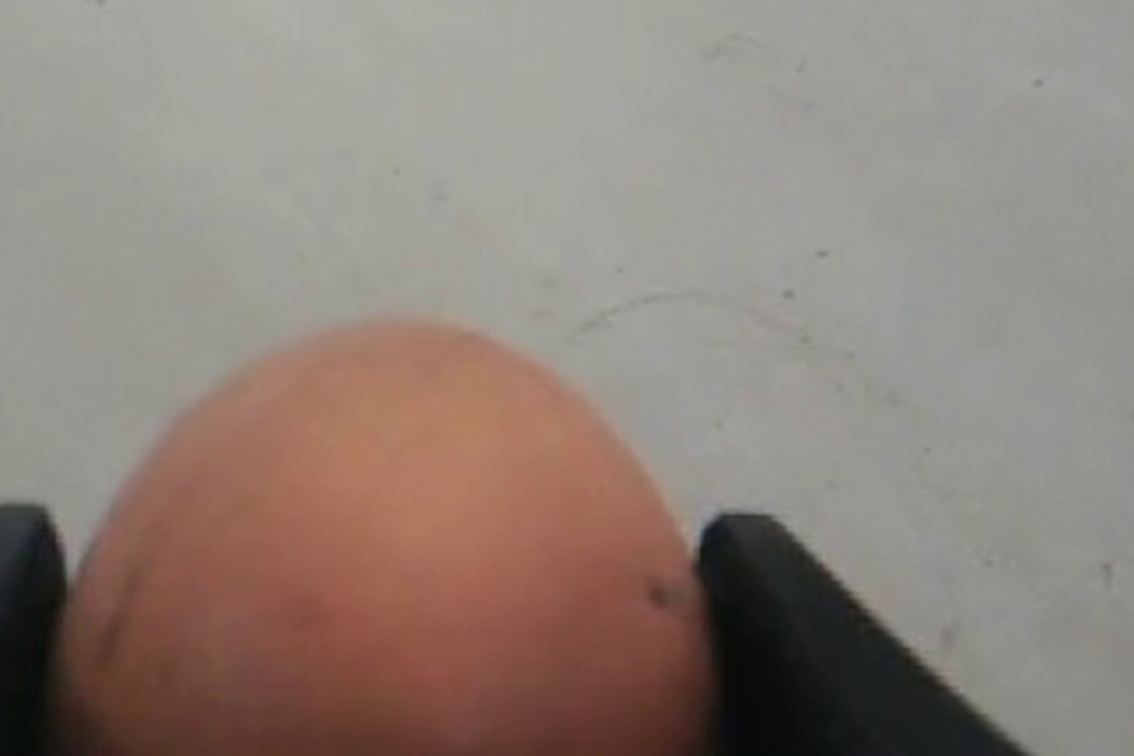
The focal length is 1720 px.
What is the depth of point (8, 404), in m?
0.24
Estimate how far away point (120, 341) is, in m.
0.25
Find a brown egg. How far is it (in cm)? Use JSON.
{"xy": [379, 719], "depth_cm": 8.6}
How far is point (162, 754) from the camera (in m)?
0.09
